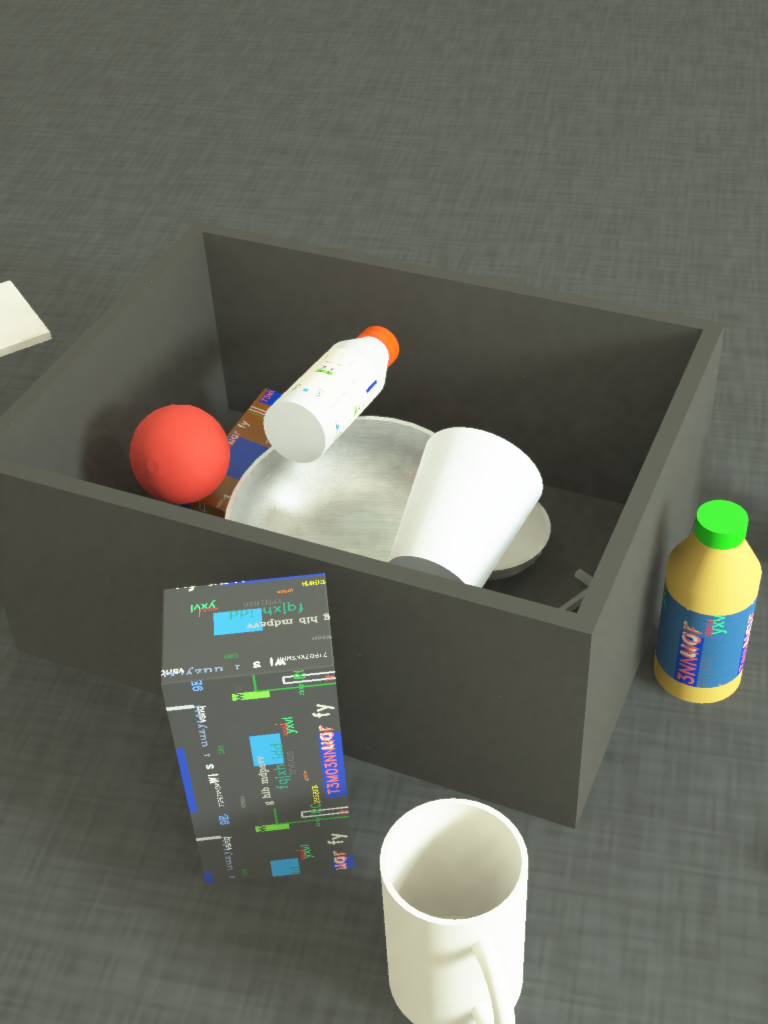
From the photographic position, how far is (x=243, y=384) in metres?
1.113

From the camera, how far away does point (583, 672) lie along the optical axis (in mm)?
730

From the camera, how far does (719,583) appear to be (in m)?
0.824

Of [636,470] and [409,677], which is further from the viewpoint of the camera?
[636,470]

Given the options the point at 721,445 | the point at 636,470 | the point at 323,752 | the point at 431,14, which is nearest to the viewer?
the point at 323,752

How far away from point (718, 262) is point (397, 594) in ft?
2.194

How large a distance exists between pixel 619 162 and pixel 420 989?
3.184ft

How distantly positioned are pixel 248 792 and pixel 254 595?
11.1cm

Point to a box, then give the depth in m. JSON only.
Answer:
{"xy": [257, 726], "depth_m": 0.715}

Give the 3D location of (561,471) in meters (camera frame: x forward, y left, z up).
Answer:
(1.036, -0.133, 0.030)

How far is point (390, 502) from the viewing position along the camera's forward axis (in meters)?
0.941

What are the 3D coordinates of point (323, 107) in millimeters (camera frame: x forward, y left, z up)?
(1552, 68, 456)

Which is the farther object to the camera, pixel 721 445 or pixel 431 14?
pixel 431 14

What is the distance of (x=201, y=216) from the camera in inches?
54.42

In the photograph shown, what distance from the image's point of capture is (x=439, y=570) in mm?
783

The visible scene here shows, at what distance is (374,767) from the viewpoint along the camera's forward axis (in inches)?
33.98

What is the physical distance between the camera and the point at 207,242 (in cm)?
103.2

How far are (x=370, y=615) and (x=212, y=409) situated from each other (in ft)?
1.281
